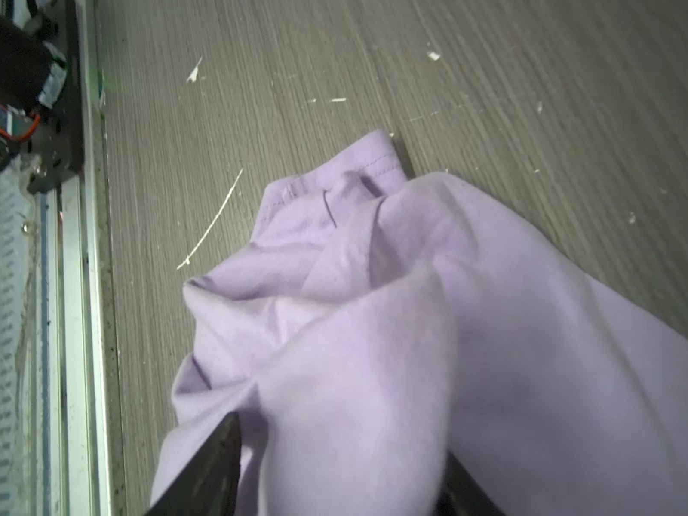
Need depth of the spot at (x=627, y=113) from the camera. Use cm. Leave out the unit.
13.9
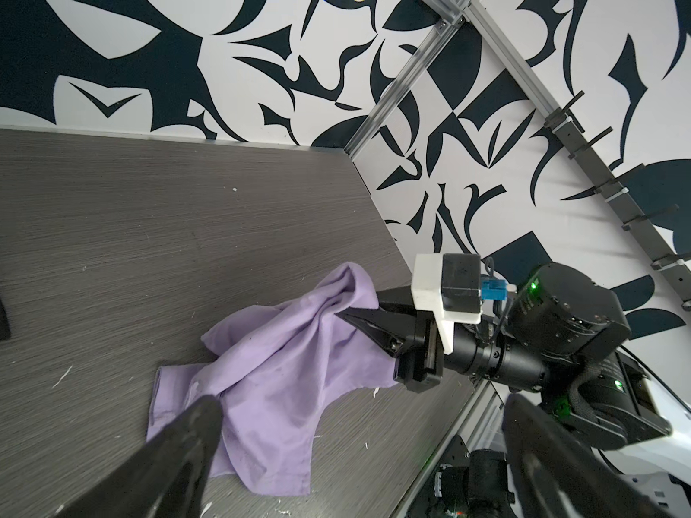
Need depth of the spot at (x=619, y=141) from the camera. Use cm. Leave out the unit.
49.5
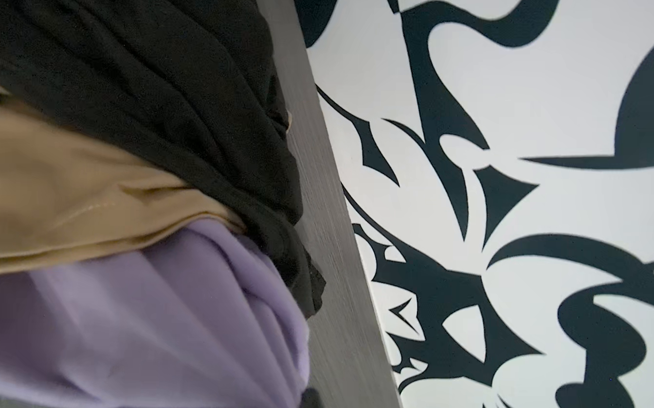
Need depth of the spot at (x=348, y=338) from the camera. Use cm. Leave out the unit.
54.4
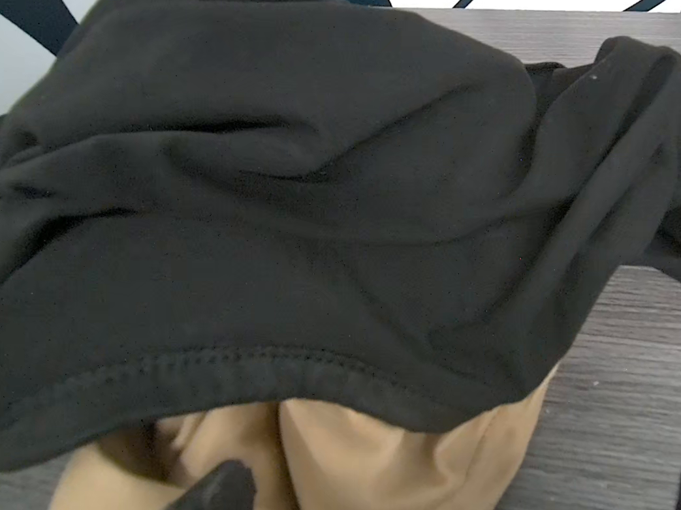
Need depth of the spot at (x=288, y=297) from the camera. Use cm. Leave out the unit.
13.2
